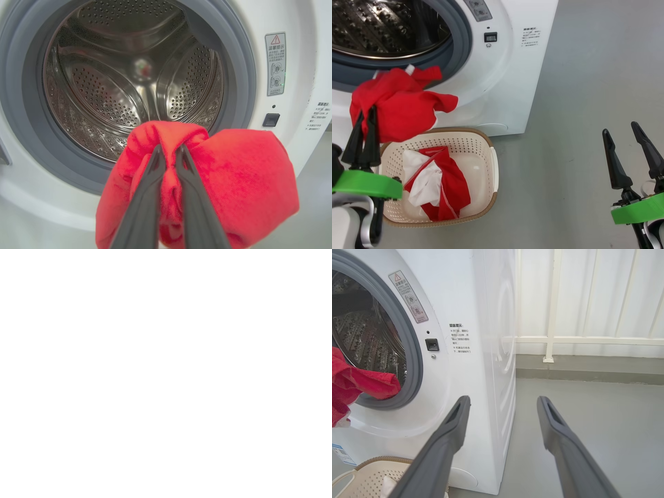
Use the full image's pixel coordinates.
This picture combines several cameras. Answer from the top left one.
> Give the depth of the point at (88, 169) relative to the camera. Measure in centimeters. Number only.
30.6
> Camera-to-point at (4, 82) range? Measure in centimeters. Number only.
19.9
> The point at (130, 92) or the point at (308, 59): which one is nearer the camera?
point at (308, 59)
